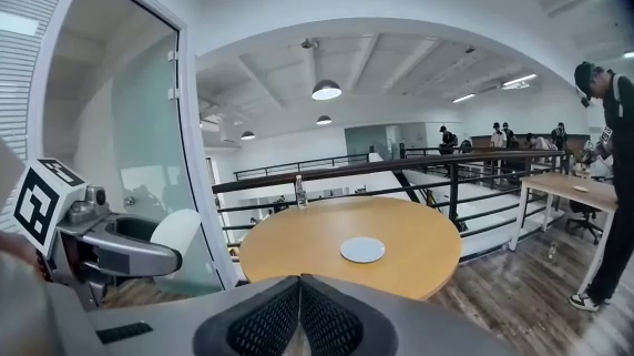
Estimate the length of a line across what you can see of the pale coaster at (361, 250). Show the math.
Real size: about 15.2 cm
Edge pixels: (340, 250), (385, 250)
Apparent size = 385 - 340 = 45 px
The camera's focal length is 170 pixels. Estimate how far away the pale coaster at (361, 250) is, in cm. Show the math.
Depth = focal length * real size / apparent size = 170 * 15.2 / 45 = 57.4 cm
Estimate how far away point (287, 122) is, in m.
6.387
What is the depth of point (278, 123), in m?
6.407
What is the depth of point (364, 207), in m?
0.966
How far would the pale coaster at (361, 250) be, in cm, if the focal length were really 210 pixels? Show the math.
Depth = focal length * real size / apparent size = 210 * 15.2 / 45 = 70.9 cm
